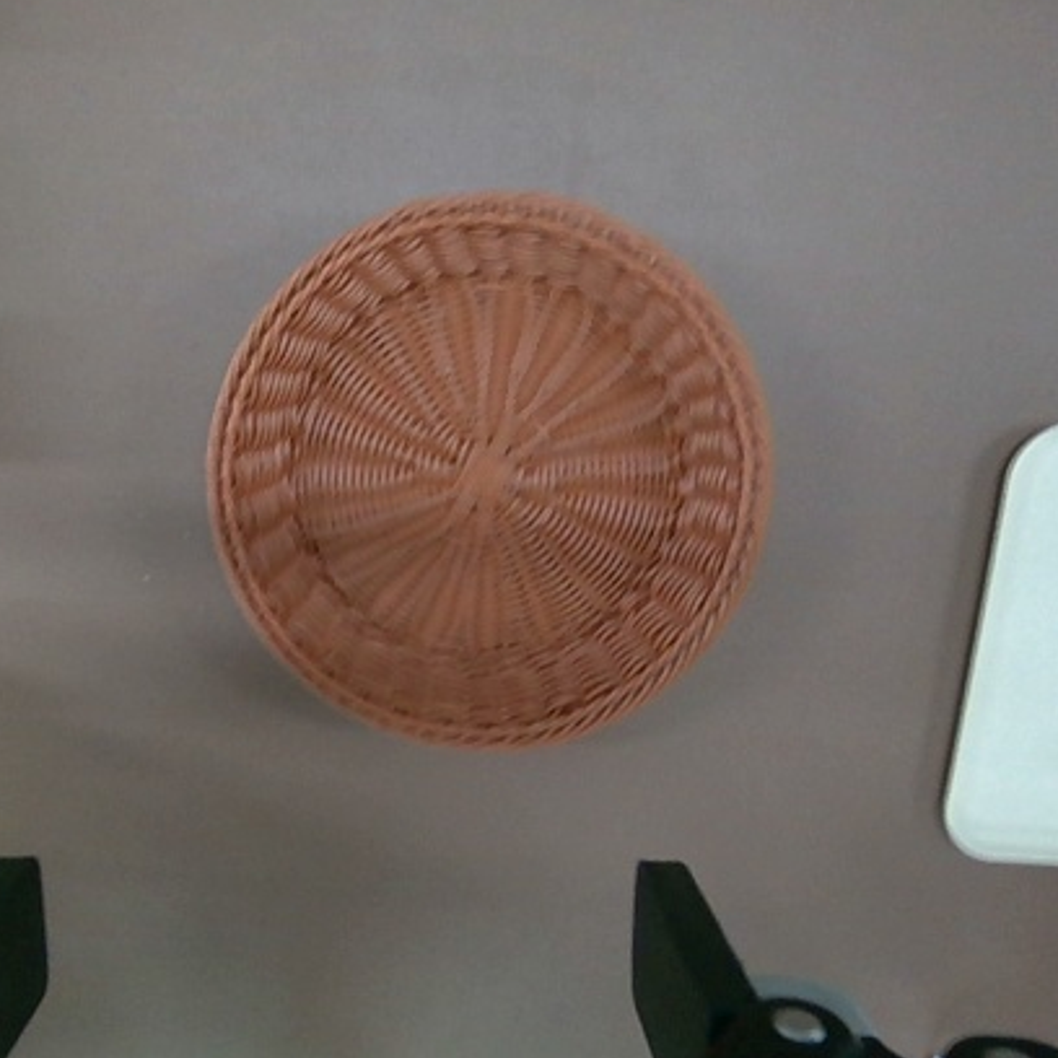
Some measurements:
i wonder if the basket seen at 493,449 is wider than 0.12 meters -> Yes.
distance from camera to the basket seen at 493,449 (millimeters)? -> ~561 millimeters.
